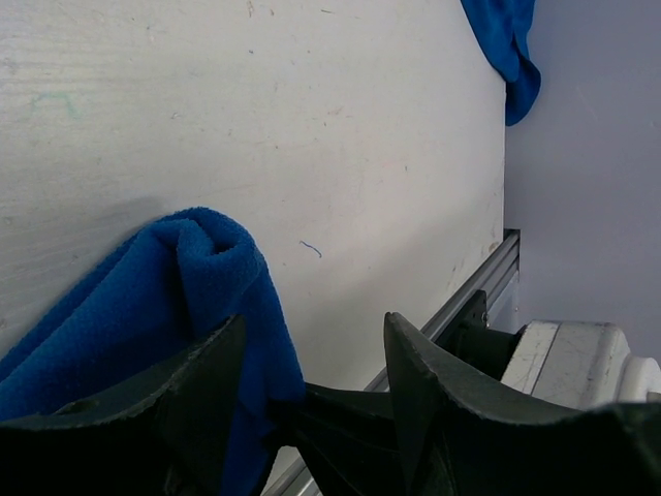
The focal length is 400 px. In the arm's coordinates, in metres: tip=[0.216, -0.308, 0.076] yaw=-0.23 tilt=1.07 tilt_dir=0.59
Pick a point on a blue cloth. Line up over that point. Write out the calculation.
Blue cloth: pixel (191, 271)
Spot straight below the gripper: (314, 317)
Gap right in the picture ≈ -0.026 m
Gap up in the picture ≈ 0.016 m
Picture right, in the arm's axes = (cos(yaw), sin(yaw)) = (cos(-0.23), sin(-0.23)) = (0.974, -0.228)
Picture up, in the arm's axes = (-sin(yaw), cos(yaw)) = (0.228, 0.974)
Move = gap right × picture right + gap up × picture up = -0.026 × (0.974, -0.228) + 0.016 × (0.228, 0.974) = (-0.022, 0.022) m
New position = tip + move = (0.216, -0.308) + (-0.022, 0.022) = (0.194, -0.286) m
Distance to move = √((-0.022)² + 0.022²) = 0.031 m
Already lined up (within 0.02 m)? 0.031 ≥ 0.02, so no
